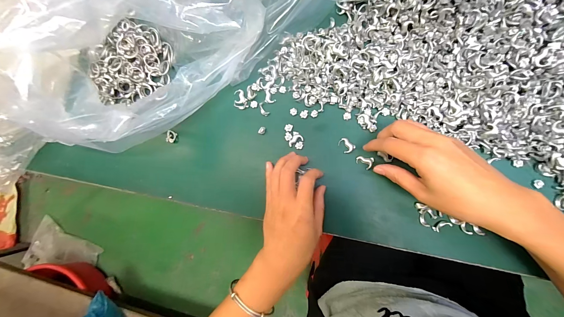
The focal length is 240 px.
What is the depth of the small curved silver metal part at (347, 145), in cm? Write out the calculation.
Edge pixels: (339, 140), (352, 151)
Actual size ≈ 2.1 cm
Size in pixels = √((352 - 339)² + (151 - 140)²) = 17 px
Depth = focal length × actual size / size in pixels = 240 × 2.1 / 17 = 29.6 cm
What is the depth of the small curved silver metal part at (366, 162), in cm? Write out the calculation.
Edge pixels: (355, 161), (374, 161)
Actual size ≈ 2.3 cm
Size in pixels = 374 - 355 = 19 px
Depth = focal length × actual size / size in pixels = 240 × 2.3 / 19 = 29.1 cm
